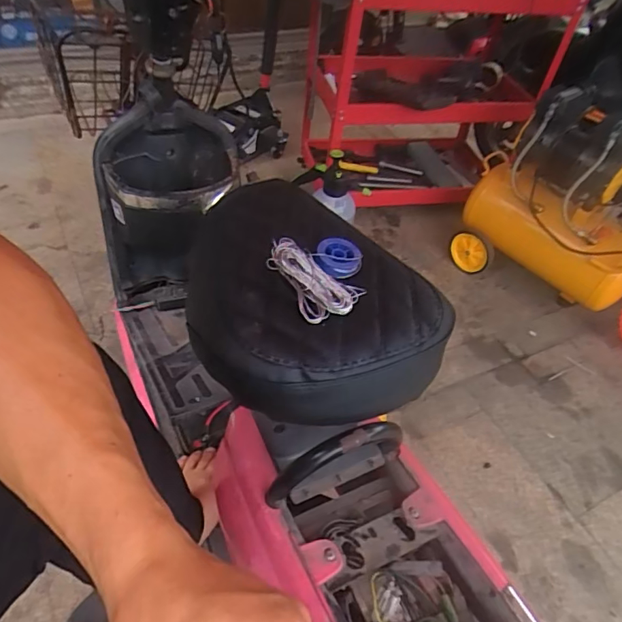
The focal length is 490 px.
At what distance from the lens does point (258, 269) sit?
41.4 centimetres

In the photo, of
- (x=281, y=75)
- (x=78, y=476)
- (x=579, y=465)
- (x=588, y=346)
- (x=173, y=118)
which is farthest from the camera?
(x=281, y=75)

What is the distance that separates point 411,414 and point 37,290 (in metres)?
1.049

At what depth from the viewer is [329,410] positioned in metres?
0.362

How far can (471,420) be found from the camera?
1.202 metres

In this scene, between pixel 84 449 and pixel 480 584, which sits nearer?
pixel 84 449

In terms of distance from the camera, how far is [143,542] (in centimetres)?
21.8

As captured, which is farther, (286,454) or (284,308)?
(286,454)

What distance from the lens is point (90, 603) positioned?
0.819 metres

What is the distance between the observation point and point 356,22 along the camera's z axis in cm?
128.4

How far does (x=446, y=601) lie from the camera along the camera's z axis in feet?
1.438

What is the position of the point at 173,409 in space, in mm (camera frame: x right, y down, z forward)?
(-167, 119, 593)

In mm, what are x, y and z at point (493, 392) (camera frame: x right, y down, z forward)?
(466, 208, 1258)

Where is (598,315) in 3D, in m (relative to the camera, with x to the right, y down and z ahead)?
(0.868, 0.013, 1.483)

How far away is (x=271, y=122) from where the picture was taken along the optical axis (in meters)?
1.844

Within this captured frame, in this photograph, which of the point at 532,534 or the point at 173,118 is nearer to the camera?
the point at 173,118

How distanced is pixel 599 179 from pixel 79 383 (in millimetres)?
1379

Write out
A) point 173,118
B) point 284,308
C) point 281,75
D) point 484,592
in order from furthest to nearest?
point 281,75
point 173,118
point 484,592
point 284,308

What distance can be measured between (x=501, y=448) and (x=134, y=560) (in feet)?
3.598

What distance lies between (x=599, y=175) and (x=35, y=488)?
1.411m

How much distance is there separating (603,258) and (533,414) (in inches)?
17.39

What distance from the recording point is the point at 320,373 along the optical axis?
13.89 inches

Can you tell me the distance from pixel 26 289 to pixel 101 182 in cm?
60.4
